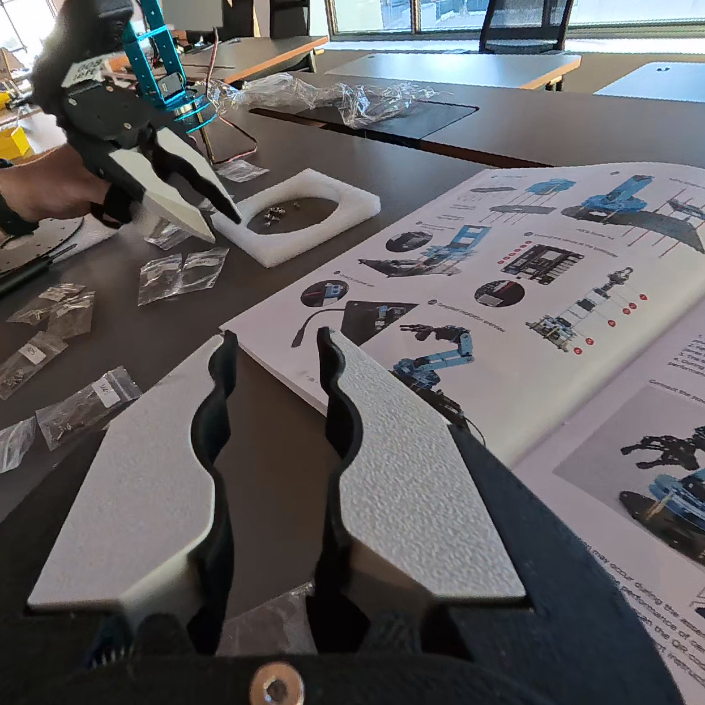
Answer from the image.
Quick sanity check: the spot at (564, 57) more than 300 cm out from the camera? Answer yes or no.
no
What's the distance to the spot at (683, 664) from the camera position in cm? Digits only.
15.2
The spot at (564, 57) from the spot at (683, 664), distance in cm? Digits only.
230.0
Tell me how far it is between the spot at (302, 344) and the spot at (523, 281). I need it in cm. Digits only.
13.1
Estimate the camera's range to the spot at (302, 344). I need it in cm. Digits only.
28.3
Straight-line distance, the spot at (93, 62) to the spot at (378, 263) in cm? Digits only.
26.7
